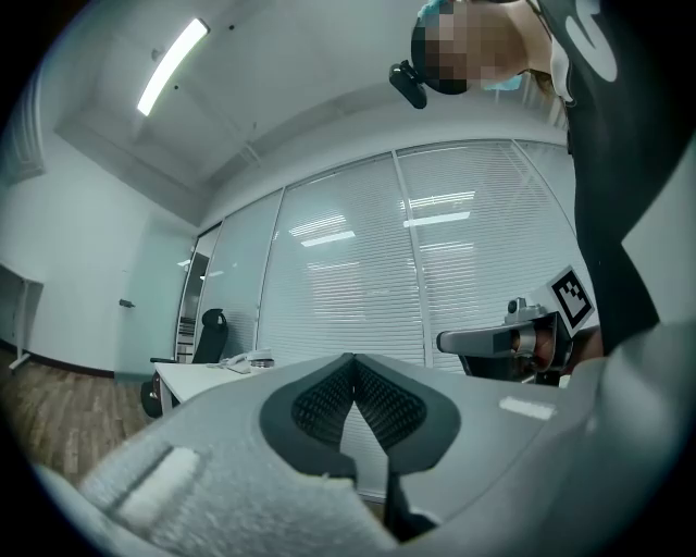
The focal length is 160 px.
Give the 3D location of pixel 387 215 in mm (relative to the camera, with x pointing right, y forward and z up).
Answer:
(235, 997, 379)

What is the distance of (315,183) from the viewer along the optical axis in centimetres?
135.6

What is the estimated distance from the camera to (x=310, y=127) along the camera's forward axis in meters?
1.744

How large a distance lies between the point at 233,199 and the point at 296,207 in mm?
1347

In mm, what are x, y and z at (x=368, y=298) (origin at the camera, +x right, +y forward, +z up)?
(95, 881, -126)

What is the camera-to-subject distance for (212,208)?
2140mm

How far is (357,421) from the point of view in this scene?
66.8 centimetres

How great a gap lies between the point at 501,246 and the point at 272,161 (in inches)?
101.21

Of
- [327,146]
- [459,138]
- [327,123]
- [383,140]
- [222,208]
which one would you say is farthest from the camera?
[222,208]

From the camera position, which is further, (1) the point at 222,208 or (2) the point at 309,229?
(1) the point at 222,208

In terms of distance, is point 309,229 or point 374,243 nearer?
point 374,243

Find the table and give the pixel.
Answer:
[208, 378]

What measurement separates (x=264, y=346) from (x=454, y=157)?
1.941 metres

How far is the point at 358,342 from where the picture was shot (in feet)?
2.708

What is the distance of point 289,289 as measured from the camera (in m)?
1.071

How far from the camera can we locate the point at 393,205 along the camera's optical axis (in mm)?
1009

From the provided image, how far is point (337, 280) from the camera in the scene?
3.204ft

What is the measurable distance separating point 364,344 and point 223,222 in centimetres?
225.8
